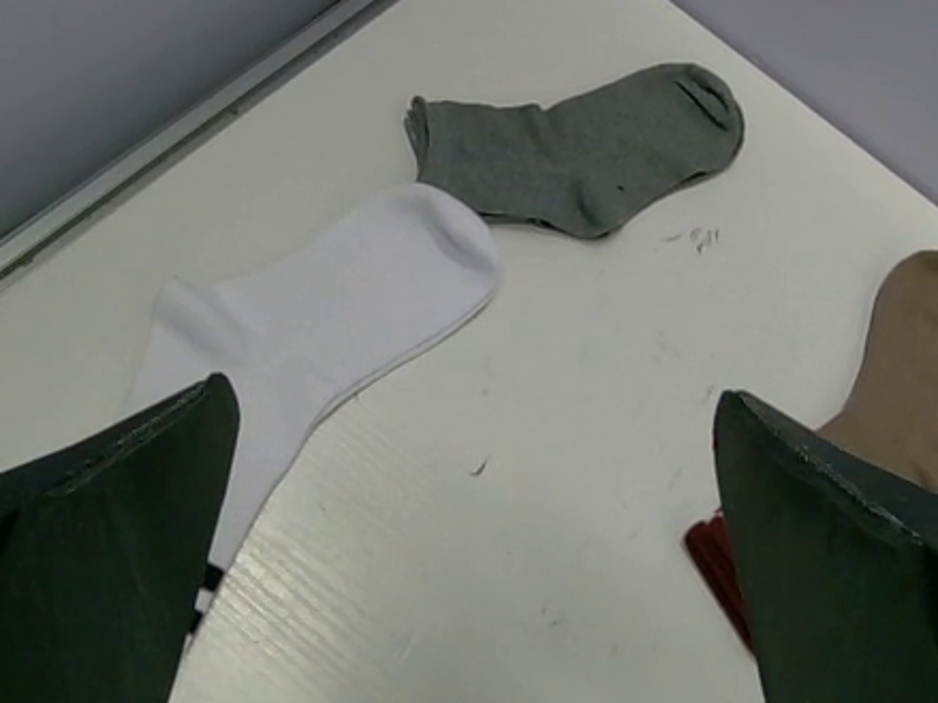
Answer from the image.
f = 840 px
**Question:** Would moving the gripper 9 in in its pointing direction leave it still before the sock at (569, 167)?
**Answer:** yep

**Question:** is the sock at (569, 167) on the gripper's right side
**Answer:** yep

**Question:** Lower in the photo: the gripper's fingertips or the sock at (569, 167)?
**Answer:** the gripper's fingertips

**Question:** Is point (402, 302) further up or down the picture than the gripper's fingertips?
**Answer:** up

